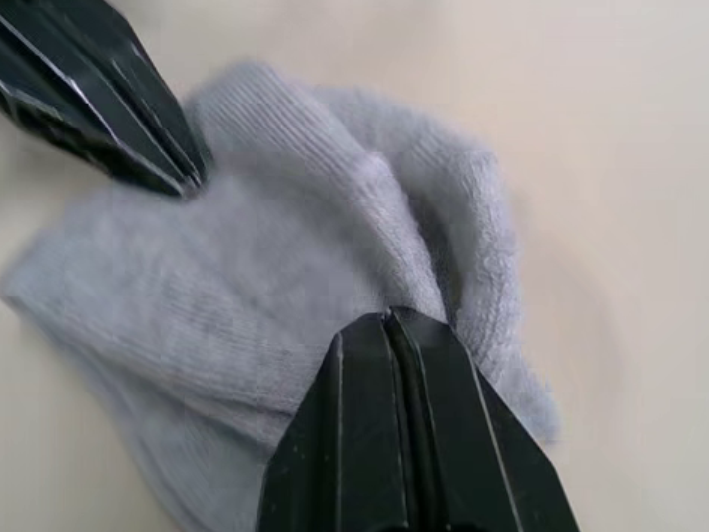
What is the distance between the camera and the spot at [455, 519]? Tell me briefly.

5.5 centimeters or so.

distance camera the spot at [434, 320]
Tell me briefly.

About 8.5 centimeters.

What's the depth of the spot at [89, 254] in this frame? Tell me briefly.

About 12.1 centimeters from the camera.

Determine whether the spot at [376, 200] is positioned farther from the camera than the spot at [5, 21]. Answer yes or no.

No

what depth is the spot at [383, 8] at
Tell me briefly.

About 17.4 centimeters from the camera.

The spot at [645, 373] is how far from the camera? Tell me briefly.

10.5 centimeters or so.

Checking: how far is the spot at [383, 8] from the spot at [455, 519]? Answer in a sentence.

The distance is about 15.6 centimeters.

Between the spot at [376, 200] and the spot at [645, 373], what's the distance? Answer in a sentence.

The distance is about 5.8 centimeters.

